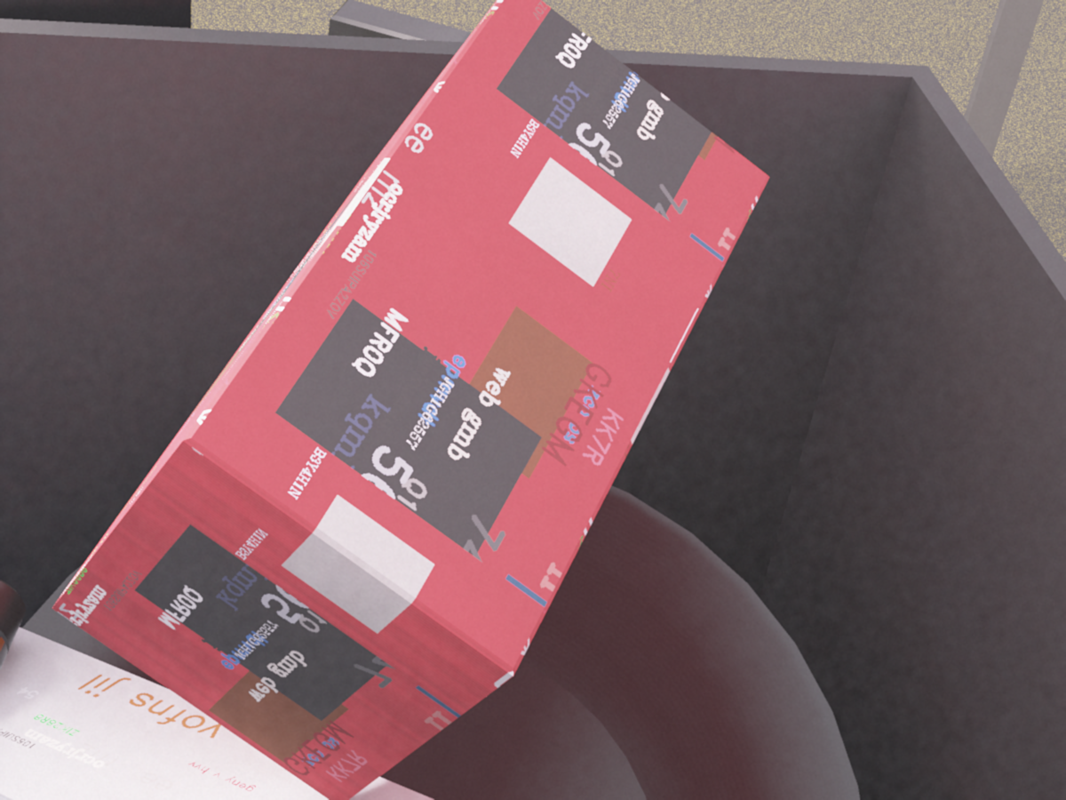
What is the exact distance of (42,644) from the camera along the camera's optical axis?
1.438 feet

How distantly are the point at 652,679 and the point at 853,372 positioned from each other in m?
0.112

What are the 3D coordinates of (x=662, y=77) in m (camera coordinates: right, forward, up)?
(0.031, 0.497, 0.078)

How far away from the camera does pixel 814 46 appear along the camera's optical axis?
3.215 metres

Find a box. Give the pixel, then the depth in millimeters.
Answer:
(425, 410), 348 millimeters

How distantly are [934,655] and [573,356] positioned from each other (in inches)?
6.70

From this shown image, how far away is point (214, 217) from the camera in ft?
1.630

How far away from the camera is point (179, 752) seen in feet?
1.321

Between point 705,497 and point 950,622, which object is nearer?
point 950,622

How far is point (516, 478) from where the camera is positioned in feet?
1.150

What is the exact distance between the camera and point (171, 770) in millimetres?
397

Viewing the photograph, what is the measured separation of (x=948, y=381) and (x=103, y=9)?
0.749 ft

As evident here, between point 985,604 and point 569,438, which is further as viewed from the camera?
point 985,604

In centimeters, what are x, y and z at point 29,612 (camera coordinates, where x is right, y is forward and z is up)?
(-13.7, 56.2, -5.8)

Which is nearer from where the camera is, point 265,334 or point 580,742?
point 265,334

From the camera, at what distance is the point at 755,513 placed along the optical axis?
0.591m

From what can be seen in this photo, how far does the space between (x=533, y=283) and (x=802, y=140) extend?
16.4 cm

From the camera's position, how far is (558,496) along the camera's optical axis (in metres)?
0.353
